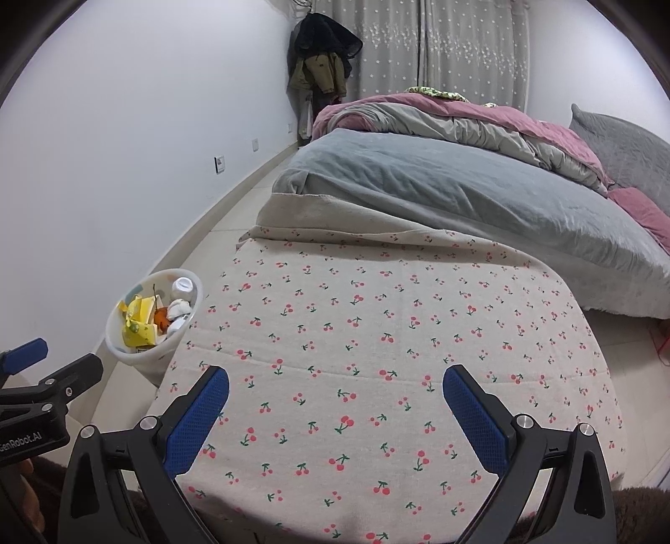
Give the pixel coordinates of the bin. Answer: (x=138, y=358)
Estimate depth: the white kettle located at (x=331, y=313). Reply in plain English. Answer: There isn't a white kettle in this view.
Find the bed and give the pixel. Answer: (x=482, y=188)
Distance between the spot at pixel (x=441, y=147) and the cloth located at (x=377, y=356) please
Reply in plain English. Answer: The direct distance between the spot at pixel (x=441, y=147) and the cloth located at (x=377, y=356) works out to 74.9 centimetres.
